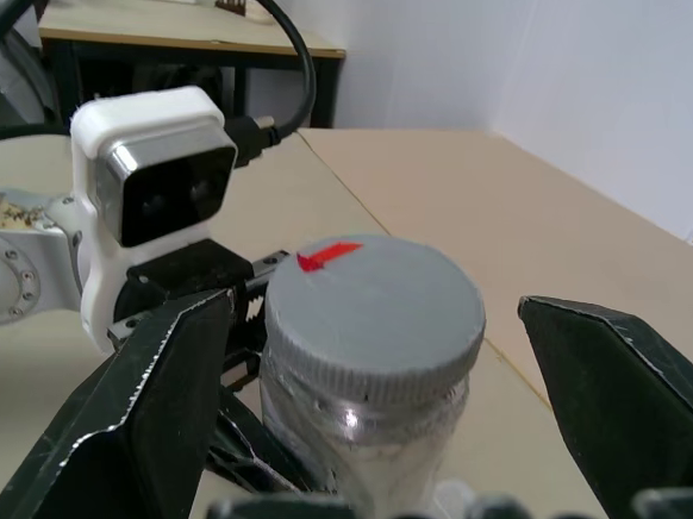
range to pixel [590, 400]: 7.8 cm
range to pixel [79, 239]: 20.7 cm
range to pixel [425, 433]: 9.8 cm
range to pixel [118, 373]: 6.4 cm
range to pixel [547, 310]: 9.1 cm
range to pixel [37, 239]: 20.5 cm
